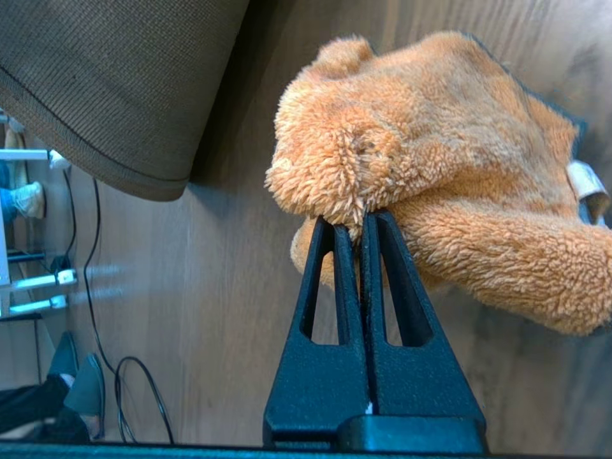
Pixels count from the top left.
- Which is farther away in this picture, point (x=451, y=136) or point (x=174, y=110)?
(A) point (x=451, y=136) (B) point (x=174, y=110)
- B
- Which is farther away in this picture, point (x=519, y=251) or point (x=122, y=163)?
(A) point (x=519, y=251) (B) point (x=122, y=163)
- B
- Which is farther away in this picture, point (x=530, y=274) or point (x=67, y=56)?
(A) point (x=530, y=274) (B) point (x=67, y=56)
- B
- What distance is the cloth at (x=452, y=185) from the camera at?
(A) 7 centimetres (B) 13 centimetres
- B
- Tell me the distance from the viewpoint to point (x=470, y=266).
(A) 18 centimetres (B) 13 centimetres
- B
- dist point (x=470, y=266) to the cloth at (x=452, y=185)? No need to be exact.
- 3 centimetres
